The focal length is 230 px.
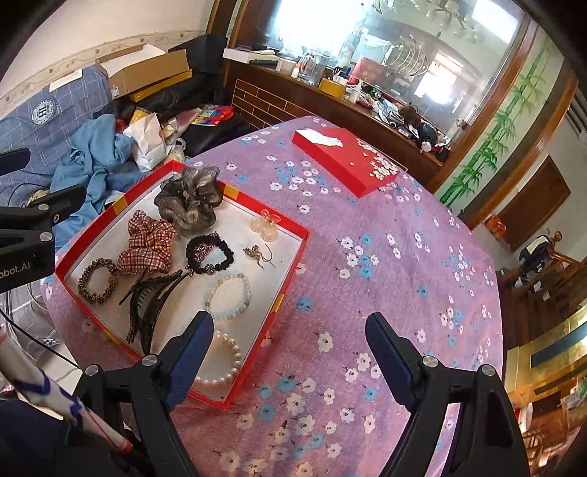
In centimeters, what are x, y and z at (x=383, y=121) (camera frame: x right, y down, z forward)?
(37.2, -52.5, 72.8)

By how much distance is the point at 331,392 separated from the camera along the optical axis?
9.24 inches

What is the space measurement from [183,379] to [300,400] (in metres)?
0.20

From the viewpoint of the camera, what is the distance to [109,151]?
55.7cm

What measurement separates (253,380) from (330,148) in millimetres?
514

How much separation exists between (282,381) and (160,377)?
0.20 meters

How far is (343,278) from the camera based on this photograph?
34.1 cm

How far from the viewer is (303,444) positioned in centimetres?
18.7

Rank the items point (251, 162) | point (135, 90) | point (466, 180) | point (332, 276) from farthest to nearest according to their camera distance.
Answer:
point (466, 180), point (135, 90), point (251, 162), point (332, 276)

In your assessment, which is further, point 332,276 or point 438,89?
point 438,89

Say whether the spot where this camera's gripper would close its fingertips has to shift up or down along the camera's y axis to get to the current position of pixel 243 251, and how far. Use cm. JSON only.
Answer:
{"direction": "up", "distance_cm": 3.8}

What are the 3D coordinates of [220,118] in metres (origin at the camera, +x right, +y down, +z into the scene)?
(-0.333, -0.649, 0.907)

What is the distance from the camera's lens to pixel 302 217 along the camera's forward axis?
1.278ft

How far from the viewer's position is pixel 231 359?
223 millimetres

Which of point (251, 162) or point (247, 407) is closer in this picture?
point (247, 407)

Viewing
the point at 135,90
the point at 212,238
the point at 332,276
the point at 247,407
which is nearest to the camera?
the point at 247,407

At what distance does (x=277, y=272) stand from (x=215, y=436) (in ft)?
0.73

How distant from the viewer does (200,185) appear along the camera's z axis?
28.2cm

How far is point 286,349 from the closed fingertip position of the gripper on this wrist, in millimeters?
146

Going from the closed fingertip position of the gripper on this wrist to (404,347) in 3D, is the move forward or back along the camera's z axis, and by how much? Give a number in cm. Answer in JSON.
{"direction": "back", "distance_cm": 5.0}

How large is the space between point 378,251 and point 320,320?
19.3 centimetres

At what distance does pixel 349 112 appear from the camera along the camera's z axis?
0.75 meters

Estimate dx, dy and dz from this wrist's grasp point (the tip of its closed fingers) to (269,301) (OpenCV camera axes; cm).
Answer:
(-2.7, 2.4, 15.0)

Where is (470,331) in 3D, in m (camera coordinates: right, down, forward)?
(0.408, 0.178, 0.365)

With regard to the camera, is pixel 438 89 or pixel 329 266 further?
pixel 438 89

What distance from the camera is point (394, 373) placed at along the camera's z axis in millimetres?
75

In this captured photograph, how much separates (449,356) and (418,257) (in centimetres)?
22.5
